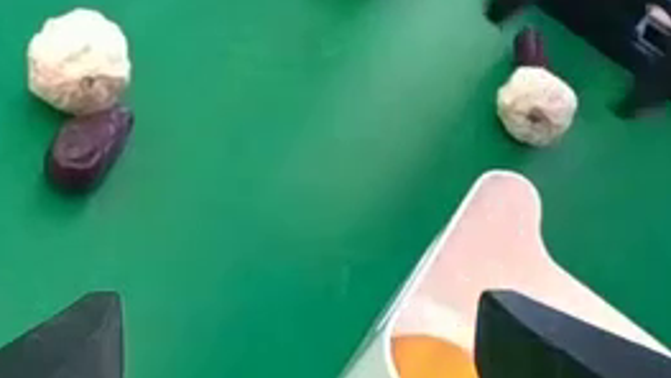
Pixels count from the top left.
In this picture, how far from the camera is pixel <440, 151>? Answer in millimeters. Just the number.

478

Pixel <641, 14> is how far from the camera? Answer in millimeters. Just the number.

656

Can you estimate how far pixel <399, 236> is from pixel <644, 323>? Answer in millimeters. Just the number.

148

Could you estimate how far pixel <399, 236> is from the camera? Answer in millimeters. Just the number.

418

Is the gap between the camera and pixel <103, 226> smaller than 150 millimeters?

No.

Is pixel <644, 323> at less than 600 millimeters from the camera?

Yes.

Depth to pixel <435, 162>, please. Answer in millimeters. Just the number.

470

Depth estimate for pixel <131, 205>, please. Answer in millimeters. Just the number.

350

